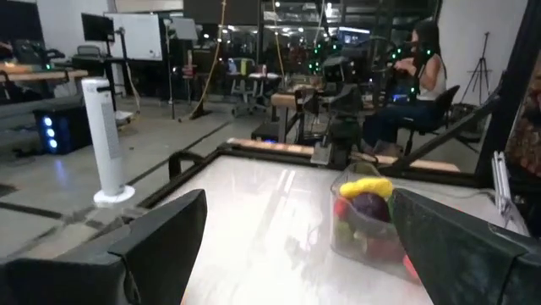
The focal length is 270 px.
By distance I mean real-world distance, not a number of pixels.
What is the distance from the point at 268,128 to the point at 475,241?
2.49 metres

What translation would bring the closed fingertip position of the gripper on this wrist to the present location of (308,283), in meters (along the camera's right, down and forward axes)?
(0.041, 0.164, 0.281)

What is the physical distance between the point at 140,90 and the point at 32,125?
224.7cm

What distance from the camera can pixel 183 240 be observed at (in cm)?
8.5

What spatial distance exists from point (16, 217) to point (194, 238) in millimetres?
2575

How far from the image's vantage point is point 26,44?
3.19m

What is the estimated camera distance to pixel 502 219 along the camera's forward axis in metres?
0.57

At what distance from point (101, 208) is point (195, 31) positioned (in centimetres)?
326.6

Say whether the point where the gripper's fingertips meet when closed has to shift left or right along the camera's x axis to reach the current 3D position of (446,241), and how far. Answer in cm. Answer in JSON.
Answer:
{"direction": "right", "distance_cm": 3.9}

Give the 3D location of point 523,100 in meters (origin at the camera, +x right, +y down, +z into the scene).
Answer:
(0.560, -0.122, 0.605)

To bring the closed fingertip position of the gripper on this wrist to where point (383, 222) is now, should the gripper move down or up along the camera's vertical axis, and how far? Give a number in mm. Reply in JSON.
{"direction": "down", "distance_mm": 78}

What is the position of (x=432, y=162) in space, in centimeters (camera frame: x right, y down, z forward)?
(49.3, 2.1, 84.3)

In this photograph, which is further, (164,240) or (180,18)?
(180,18)

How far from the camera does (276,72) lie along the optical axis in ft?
14.23

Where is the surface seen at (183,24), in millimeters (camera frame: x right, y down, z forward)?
(-1407, -2062, 4286)

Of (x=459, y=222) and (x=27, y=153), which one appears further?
(x=27, y=153)

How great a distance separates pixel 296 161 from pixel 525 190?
1.876ft

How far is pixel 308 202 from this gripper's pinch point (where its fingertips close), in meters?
0.51

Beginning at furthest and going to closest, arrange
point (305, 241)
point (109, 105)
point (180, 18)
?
point (180, 18) → point (109, 105) → point (305, 241)

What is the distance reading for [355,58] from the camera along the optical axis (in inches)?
24.34

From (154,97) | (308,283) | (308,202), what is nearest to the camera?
(308,283)

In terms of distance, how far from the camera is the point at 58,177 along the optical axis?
2.50 meters

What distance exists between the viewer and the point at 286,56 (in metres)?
4.27

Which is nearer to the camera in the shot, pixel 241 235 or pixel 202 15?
pixel 241 235

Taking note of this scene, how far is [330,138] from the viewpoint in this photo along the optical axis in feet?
2.53

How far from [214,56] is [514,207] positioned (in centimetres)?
410.8

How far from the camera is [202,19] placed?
4411 millimetres
